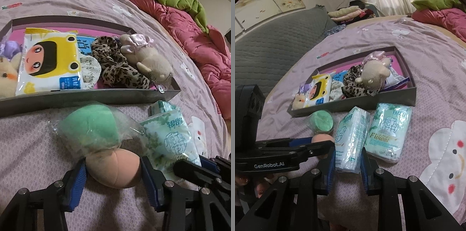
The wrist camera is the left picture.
Input: Determine whether the peach sponge near (114, 168) is narrower than 11 centimeters.
Output: Yep.
Input: Depth estimate for the peach sponge near (114, 168), please. No need to be exact.
Output: Approximately 10 centimeters.
